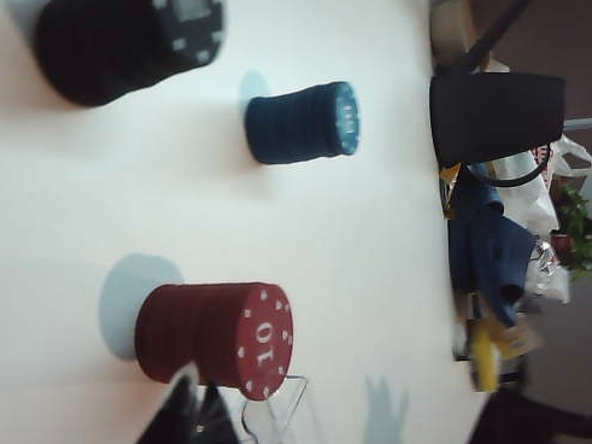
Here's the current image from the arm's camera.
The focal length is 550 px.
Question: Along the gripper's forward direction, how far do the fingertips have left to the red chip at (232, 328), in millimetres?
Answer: 77

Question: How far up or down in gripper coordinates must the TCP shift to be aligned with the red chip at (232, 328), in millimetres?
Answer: down by 57

